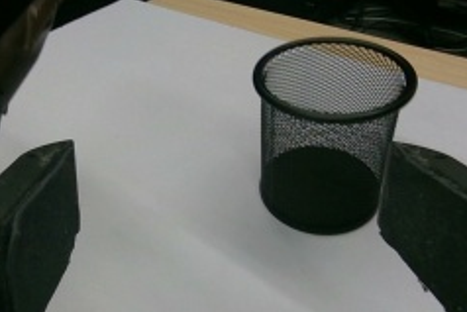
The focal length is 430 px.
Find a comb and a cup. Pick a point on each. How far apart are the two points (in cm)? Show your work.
Comb: at (20, 42), depth ≈ 18.5 cm
Cup: at (330, 134), depth ≈ 22.4 cm
Gap in the image plane ≈ 15.3 cm
Depth gap = 22.4 - 18.5 = 3.9 cm
Total distance = √(gap in the image plane² + depth gap²) = √(15.3² + 3.9²) = 15.8 cm
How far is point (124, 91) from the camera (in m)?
0.44
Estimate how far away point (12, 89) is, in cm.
19.8
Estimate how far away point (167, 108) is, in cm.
40.4
